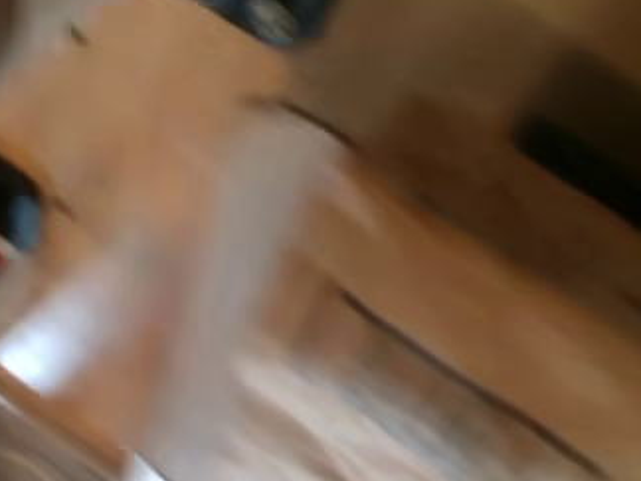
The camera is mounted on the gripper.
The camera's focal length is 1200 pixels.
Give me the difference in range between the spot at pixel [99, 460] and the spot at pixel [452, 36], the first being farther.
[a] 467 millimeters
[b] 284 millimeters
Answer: [b] 284 millimeters
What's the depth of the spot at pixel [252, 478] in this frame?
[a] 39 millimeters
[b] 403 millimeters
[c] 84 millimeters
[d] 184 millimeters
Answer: [b] 403 millimeters
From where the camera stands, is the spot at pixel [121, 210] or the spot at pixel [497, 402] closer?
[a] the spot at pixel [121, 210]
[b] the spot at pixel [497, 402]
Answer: [b] the spot at pixel [497, 402]
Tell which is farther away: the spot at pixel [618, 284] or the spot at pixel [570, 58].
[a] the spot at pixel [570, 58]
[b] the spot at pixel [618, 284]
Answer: [a] the spot at pixel [570, 58]
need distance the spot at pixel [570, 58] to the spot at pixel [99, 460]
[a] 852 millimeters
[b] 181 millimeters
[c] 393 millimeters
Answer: [c] 393 millimeters
